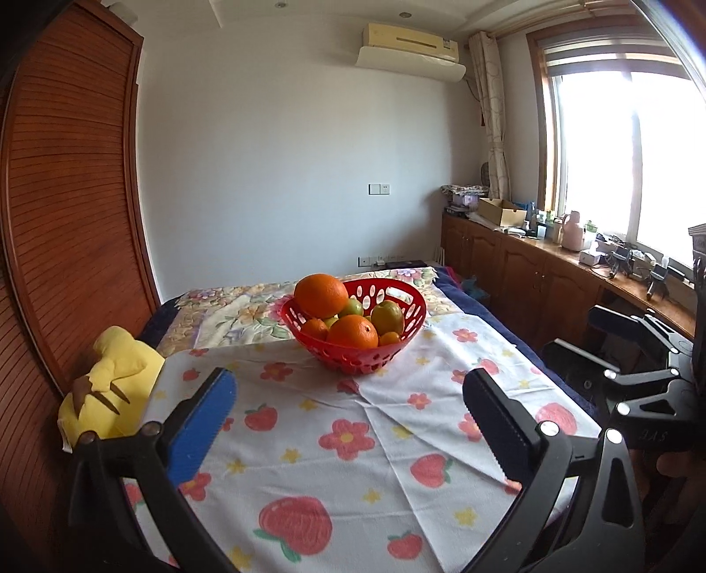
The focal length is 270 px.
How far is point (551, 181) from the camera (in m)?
1.436
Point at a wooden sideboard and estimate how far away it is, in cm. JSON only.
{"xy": [542, 295], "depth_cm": 125.6}
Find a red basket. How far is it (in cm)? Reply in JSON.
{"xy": [371, 291], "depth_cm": 55.4}
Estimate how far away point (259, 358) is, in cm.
46.6
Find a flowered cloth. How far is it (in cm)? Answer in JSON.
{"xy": [324, 470], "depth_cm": 26.9}
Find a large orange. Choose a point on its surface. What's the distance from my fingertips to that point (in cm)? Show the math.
Where the fingertips would meet: pixel (350, 362), depth ≈ 13.1 cm
Large orange: pixel (320, 295), depth ≈ 45.5 cm
Forward = object depth − fingertip depth = 45.5 − 13.1 = 32.4 cm
Right of the fingertips ≈ -5.2 cm
Down from the fingertips ≈ -2.9 cm
Total distance = √(forward² + right² + down²) = √(32.4² + (-5.2)² + (-2.9)²) = 32.9 cm
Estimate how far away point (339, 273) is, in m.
2.283
